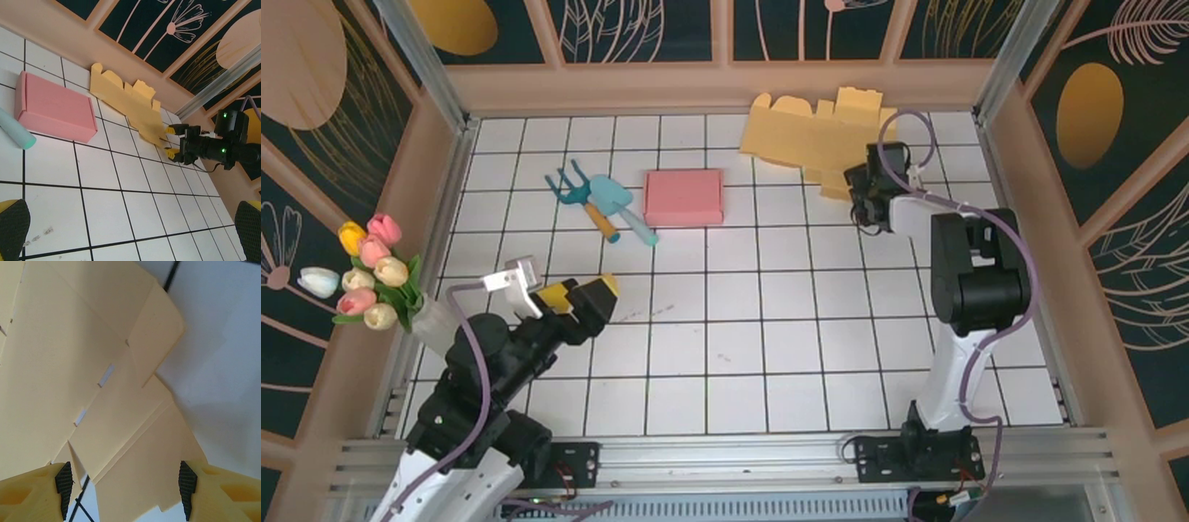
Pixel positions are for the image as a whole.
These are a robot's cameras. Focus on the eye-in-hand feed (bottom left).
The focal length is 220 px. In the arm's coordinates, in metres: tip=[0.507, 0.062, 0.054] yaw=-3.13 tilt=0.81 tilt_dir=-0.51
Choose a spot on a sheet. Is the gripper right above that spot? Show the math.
Sheet: at (66, 358)
Spot straight below the gripper: (170, 449)
Gap right in the image ~ -0.091 m
Gap up in the image ~ 0.057 m
Image right, in the arm's axes = (cos(yaw), sin(yaw)) = (cos(-3.13), sin(-3.13)) = (-1.000, -0.012)
Image up, in the arm's axes = (-sin(yaw), cos(yaw)) = (0.012, -1.000)
Move = gap right * image right + gap up * image up = -0.091 * (-1.000, -0.012) + 0.057 * (0.012, -1.000) = (0.092, -0.056) m
Target = tip + move = (0.507, 0.062) + (0.092, -0.056) = (0.599, 0.006) m
Distance to move = sqrt(0.092**2 + (-0.056)**2) = 0.108 m
Lined up (within 0.02 m)? 0.108 >= 0.02, so no
